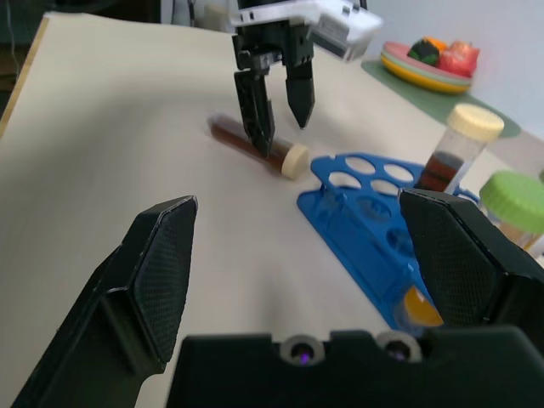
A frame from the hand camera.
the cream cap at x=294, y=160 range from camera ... 303 mm
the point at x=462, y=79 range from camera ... 650 mm
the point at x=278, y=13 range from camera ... 231 mm
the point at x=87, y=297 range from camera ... 60 mm
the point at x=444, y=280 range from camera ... 79 mm
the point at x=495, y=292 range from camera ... 63 mm
